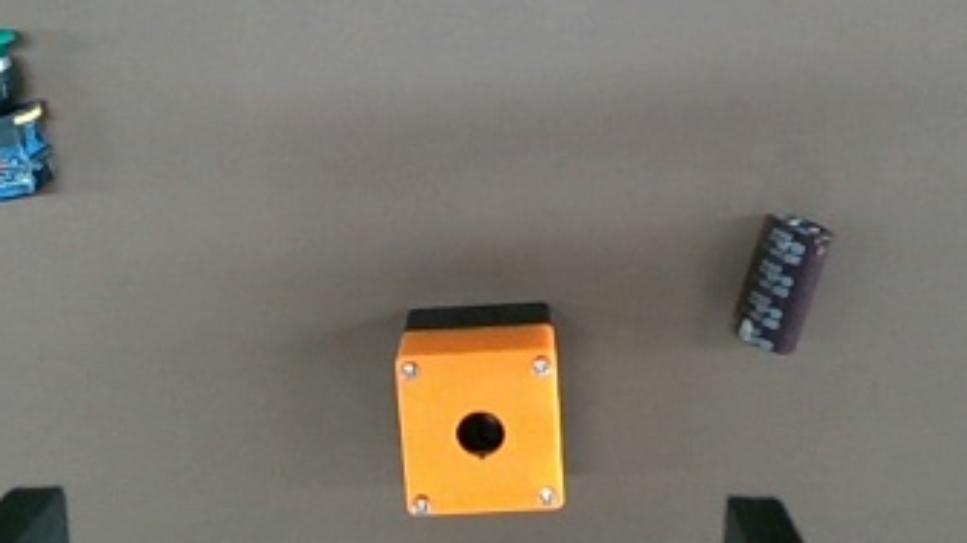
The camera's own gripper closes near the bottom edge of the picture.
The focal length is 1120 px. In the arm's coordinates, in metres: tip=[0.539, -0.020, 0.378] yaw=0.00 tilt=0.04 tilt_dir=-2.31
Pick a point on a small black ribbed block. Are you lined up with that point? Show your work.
Small black ribbed block: at (783, 284)
Going straight down, the gripper lands at: (474, 124)
Gap right in the picture ≈ 0.144 m
Gap up in the picture ≈ -0.073 m
Picture right, in the arm's axes = (cos(yaw), sin(yaw)) = (cos(0.00), sin(0.00)) = (1.000, 0.000)
Picture up, in the arm's axes = (-sin(yaw), cos(yaw)) = (0.000, 1.000)
Move = gap right × picture right + gap up × picture up = 0.144 × (1.000, 0.000) + (-0.073) × (0.000, 1.000) = (0.144, -0.073) m
Target = tip + move = (0.539, -0.020) + (0.144, -0.073) = (0.683, -0.093) m
Distance to move = √(0.144² + (-0.073)²) = 0.161 m
Lined up (within 0.02 m)? 0.161 ≥ 0.02, so no
